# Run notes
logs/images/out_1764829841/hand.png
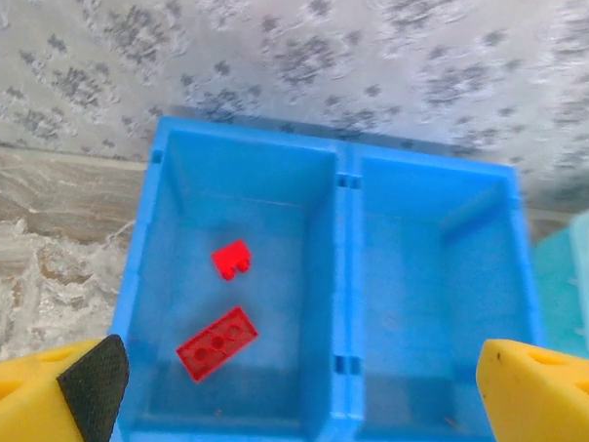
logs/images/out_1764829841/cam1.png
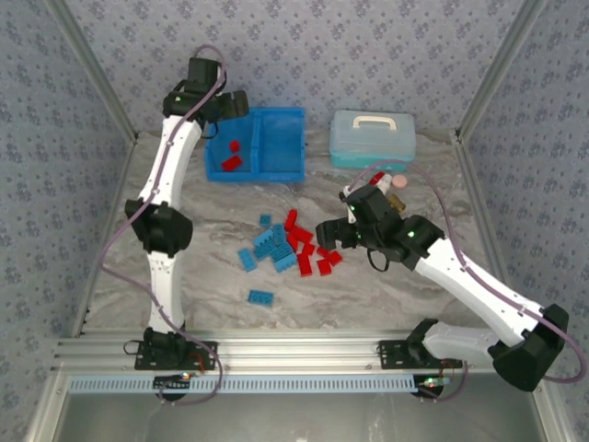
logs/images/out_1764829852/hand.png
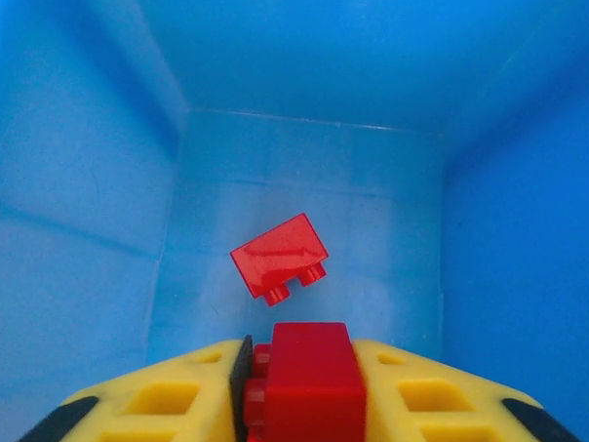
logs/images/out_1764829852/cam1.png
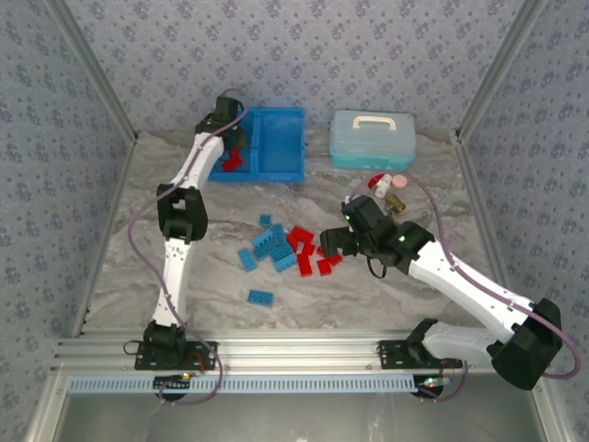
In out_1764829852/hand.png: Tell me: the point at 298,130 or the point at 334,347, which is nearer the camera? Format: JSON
{"estimate": "point at 334,347"}

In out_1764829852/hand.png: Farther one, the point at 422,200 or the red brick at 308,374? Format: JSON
{"estimate": "point at 422,200"}

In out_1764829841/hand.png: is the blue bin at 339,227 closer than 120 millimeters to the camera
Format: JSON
{"estimate": false}

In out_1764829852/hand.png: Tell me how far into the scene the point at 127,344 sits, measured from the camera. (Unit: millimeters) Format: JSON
{"estimate_mm": 142}

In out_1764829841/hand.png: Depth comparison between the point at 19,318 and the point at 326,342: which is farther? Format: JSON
{"estimate": "point at 19,318"}

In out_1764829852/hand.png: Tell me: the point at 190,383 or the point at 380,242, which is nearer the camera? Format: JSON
{"estimate": "point at 190,383"}

